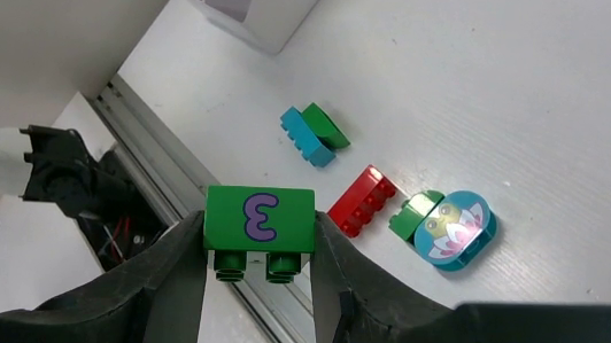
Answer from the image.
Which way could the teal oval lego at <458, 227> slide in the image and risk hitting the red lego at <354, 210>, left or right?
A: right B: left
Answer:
B
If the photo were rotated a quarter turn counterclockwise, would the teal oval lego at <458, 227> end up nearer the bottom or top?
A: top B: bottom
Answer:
A
